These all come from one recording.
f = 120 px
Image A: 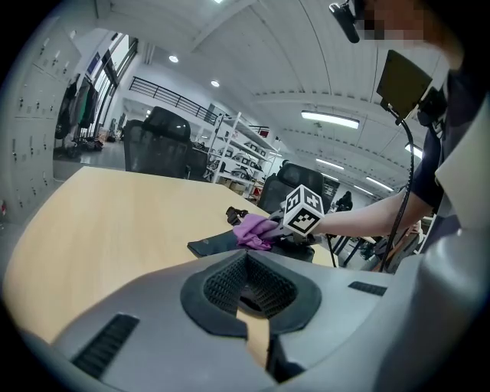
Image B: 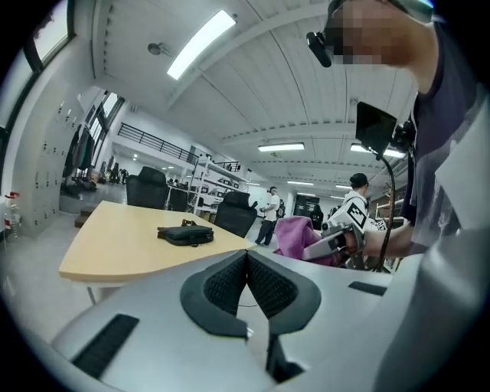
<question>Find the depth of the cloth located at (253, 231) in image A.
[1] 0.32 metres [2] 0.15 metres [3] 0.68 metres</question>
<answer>[1]</answer>
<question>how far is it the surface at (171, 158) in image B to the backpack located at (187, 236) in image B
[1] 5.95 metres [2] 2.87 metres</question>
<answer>[1]</answer>
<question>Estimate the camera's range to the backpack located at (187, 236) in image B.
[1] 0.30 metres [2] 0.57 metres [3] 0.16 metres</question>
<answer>[2]</answer>
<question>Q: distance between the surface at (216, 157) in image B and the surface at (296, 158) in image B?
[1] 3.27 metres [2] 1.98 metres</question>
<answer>[1]</answer>
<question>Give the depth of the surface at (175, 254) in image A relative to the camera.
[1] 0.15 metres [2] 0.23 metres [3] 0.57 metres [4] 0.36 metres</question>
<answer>[2]</answer>
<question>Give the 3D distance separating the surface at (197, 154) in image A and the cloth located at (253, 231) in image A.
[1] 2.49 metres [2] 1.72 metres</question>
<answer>[1]</answer>
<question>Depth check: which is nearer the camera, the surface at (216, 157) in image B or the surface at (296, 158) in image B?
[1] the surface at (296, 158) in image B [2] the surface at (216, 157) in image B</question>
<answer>[1]</answer>
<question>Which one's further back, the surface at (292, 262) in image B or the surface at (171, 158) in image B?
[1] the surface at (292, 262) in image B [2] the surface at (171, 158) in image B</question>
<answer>[2]</answer>
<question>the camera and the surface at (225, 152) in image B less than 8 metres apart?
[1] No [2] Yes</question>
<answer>[2]</answer>
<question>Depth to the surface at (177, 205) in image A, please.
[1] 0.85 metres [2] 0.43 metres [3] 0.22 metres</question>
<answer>[2]</answer>
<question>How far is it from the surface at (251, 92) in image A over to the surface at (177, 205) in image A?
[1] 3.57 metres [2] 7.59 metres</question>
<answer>[1]</answer>
